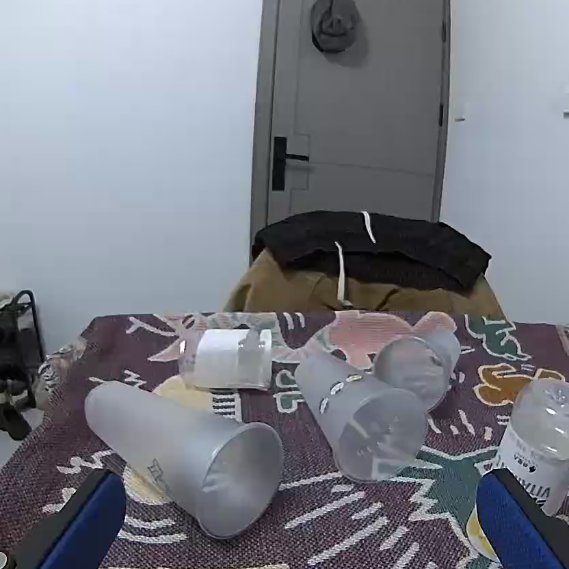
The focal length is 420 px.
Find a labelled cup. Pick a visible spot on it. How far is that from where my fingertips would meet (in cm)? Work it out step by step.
Where the fingertips would meet: pixel (297, 457), depth ≈ 13.1 cm
Labelled cup: pixel (418, 362), depth ≈ 42.9 cm
Forward = object depth - fingertip depth = 42.9 - 13.1 = 29.8 cm
Right of the fingertips ≈ 12.5 cm
Down from the fingertips ≈ -1.9 cm
Total distance = √(forward² + right² + down²) = √(29.8² + 12.5² + (-1.9)²) = 32.4 cm
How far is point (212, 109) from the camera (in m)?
1.493
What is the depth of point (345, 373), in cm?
37.6
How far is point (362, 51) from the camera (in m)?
1.476
